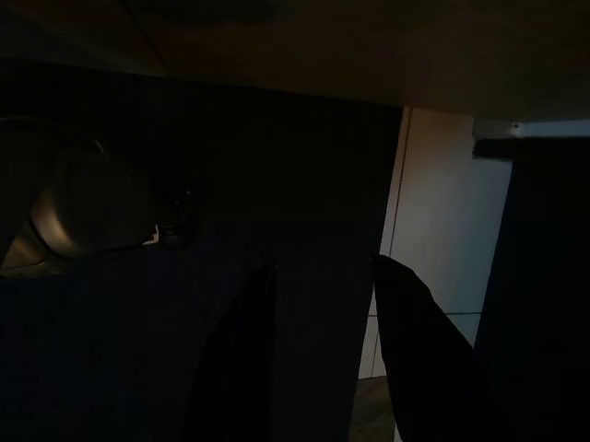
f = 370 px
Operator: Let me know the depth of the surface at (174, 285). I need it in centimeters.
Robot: Its depth is about 64.9 centimeters.
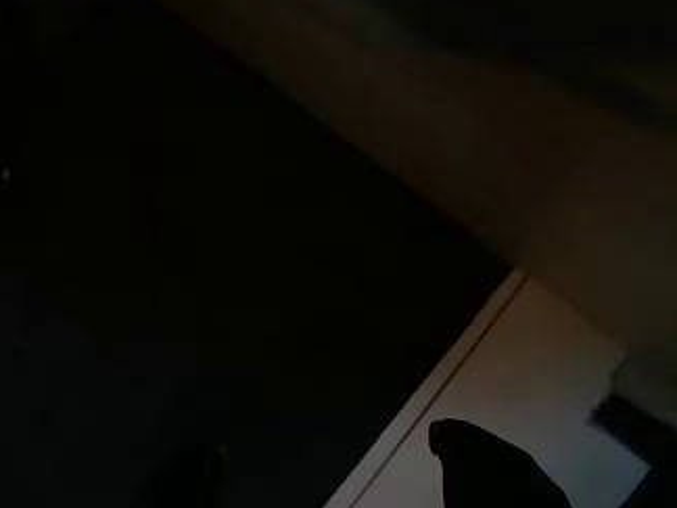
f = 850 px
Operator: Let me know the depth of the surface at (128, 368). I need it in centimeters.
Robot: Its depth is about 65.3 centimeters.
